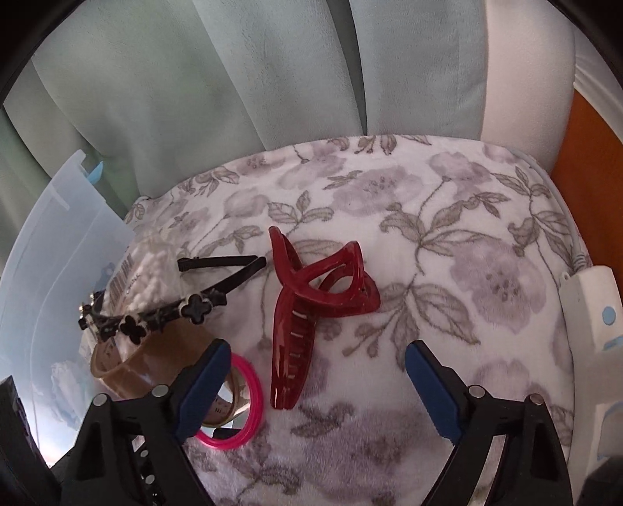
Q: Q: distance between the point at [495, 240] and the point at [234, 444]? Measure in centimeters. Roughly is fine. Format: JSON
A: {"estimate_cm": 22}
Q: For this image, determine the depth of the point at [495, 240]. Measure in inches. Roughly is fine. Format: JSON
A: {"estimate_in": 5}
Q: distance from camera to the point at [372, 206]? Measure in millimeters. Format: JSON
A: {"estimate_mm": 179}
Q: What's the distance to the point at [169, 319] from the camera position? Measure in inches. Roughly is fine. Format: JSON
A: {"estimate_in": 4}
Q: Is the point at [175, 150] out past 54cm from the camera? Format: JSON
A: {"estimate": false}
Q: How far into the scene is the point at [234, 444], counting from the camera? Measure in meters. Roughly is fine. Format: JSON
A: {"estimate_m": 0.12}
